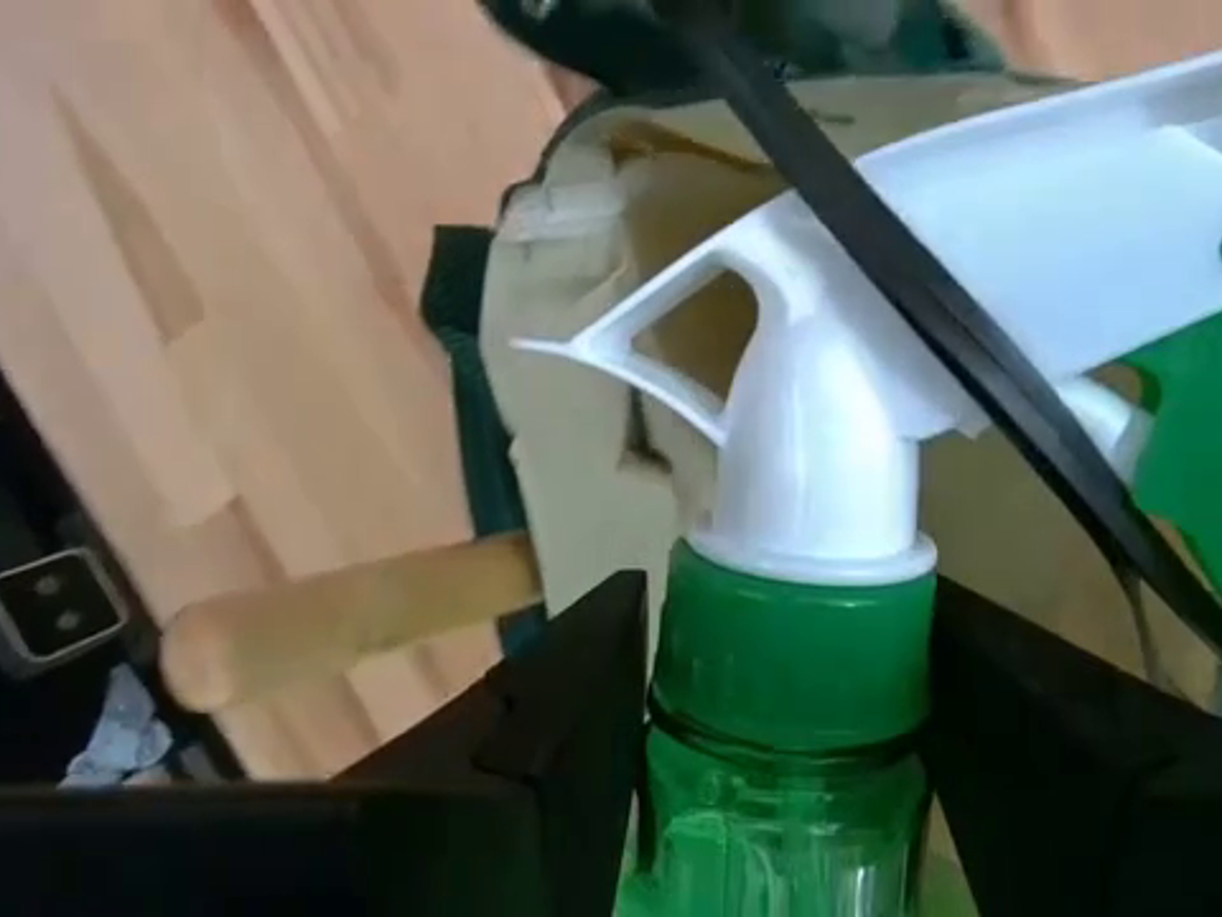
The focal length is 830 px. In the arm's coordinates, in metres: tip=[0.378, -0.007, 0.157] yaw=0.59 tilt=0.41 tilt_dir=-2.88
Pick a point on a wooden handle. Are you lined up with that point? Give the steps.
Wooden handle: at (248, 640)
Spot straight below the gripper: (788, 599)
Error right in the image: about -0.079 m
Error up in the image: about -0.012 m
Image right, in the arm's axes = (cos(yaw), sin(yaw)) = (cos(0.59), sin(0.59)) = (0.831, 0.556)
Image up, in the arm's axes = (-sin(yaw), cos(yaw)) = (-0.556, 0.831)
Move = error right * image right + error up * image up = -0.079 * (0.831, 0.556) + (-0.012) * (-0.556, 0.831) = (-0.059, -0.054) m
New position = tip + move = (0.378, -0.007) + (-0.059, -0.054) = (0.319, -0.061) m
Length of the move = sqrt((-0.059)^2 + (-0.054)^2) = 0.080 m
Lined up (within 0.02 m)? 0.080 >= 0.02, so no
